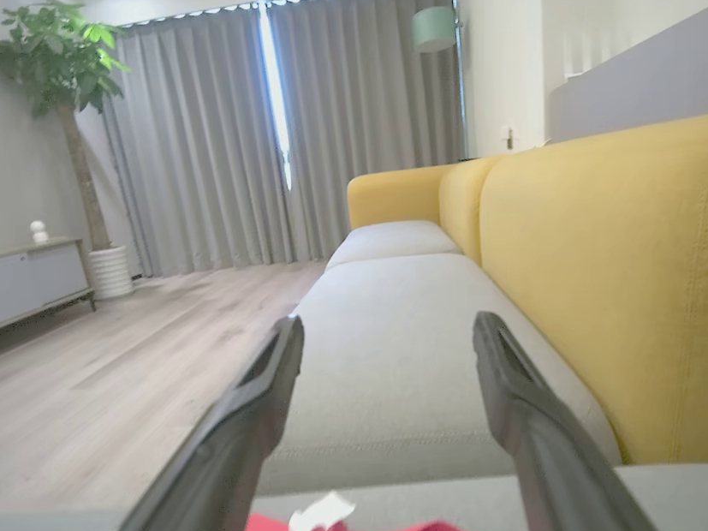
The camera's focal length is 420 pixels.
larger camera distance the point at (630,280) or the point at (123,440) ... the point at (123,440)
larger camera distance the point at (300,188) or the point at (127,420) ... the point at (300,188)
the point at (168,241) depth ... 3.78 meters
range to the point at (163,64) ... 3.51 meters
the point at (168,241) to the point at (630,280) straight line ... 3.83 meters
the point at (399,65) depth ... 3.35 meters
